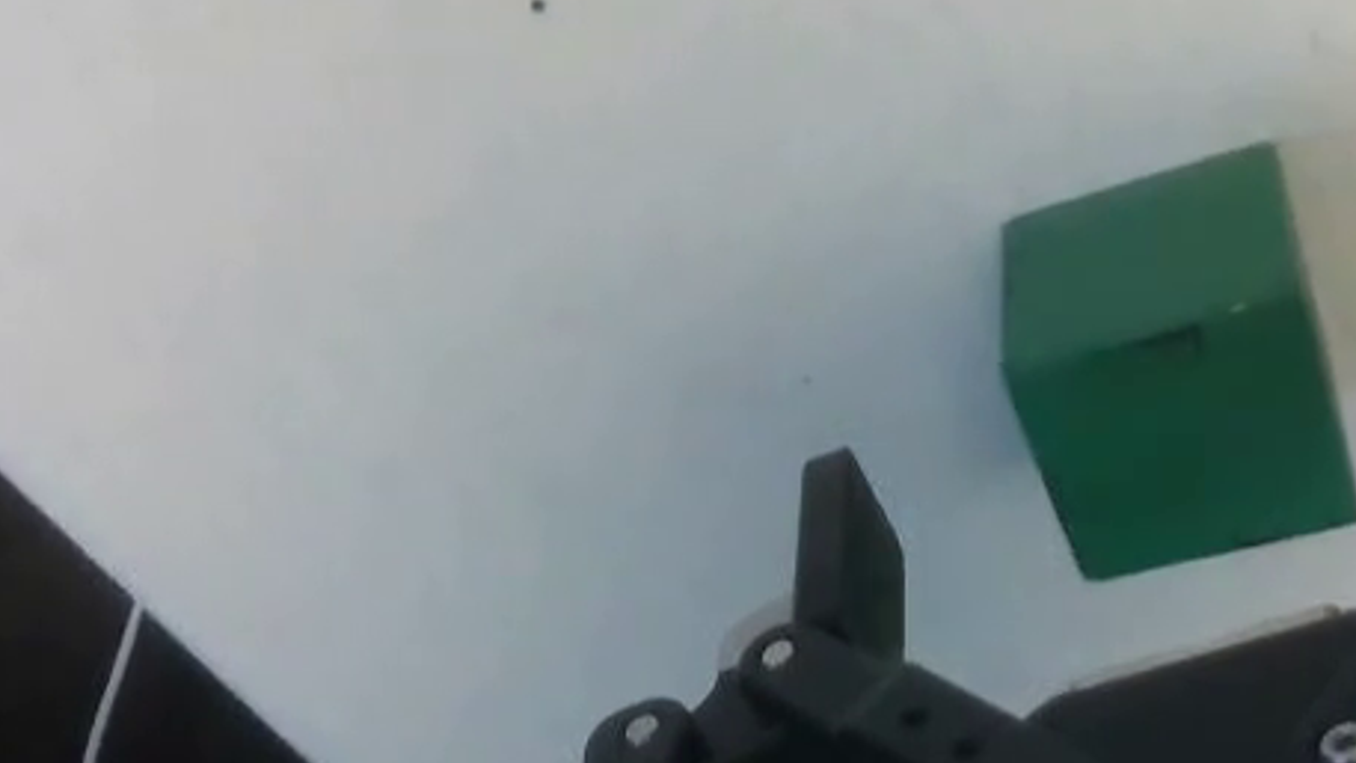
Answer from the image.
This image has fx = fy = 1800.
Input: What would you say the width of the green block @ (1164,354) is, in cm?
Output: 4.9 centimetres.
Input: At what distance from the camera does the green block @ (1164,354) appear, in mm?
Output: 288 millimetres.
